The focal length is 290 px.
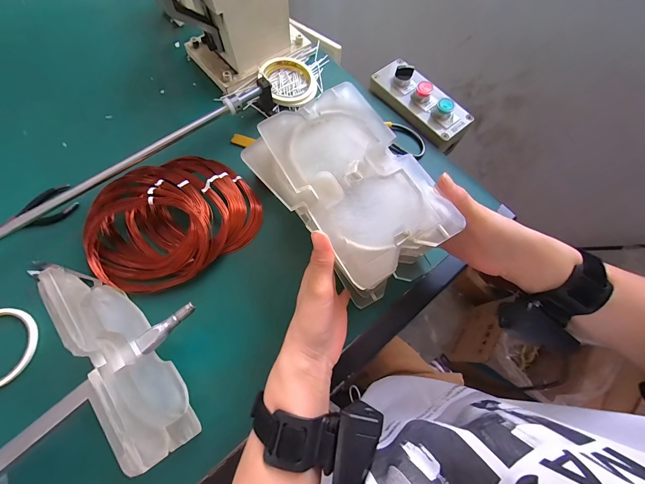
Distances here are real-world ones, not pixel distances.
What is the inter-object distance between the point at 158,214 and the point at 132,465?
0.951 feet

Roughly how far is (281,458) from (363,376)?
1.047 feet

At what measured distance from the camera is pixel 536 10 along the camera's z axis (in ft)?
2.065

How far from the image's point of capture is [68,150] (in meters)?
0.440

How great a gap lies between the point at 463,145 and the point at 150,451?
126.3cm

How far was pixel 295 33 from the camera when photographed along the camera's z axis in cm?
50.7

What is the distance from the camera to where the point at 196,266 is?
361mm

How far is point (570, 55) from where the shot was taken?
0.585 metres

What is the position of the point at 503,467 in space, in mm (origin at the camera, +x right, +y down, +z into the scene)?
(115, 143, 182)

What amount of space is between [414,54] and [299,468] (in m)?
1.282

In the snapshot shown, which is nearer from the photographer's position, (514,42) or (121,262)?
(121,262)

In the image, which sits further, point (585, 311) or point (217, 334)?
point (217, 334)

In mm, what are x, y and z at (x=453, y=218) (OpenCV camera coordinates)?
(115, -21, 252)

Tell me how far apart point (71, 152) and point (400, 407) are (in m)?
0.583

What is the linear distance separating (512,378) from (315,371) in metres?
0.857

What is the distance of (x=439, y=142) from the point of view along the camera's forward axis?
1.495 ft

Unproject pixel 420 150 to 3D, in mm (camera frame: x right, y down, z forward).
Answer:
(155, -144, 455)

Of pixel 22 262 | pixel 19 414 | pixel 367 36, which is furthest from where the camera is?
pixel 367 36

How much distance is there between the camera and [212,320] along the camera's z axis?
14.25 inches

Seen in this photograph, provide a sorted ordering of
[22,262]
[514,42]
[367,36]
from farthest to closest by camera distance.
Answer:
[367,36], [514,42], [22,262]

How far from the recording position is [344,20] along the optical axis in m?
1.205

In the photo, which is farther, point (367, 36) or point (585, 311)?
point (367, 36)

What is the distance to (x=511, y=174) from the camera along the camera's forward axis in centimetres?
110.1
